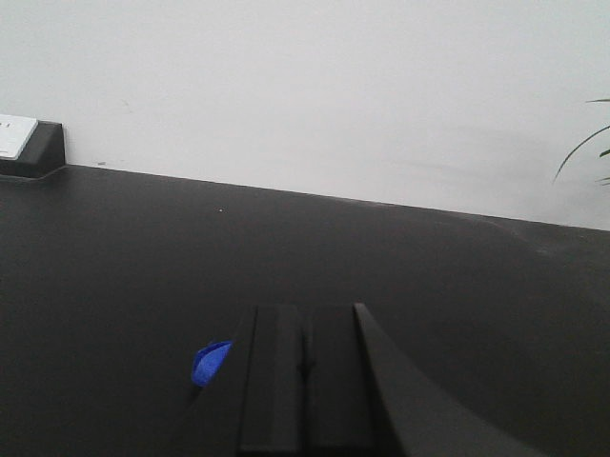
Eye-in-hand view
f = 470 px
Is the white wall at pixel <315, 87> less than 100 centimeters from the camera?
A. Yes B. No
A. Yes

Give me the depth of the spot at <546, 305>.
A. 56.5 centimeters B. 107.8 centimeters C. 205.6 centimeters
A. 56.5 centimeters

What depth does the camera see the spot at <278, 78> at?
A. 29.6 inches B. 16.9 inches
A. 29.6 inches

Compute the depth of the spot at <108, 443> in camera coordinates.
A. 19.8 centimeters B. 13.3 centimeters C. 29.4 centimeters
C. 29.4 centimeters

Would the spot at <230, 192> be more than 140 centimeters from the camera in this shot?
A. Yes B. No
B. No

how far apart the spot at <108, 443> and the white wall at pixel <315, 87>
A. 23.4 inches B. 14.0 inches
A. 23.4 inches

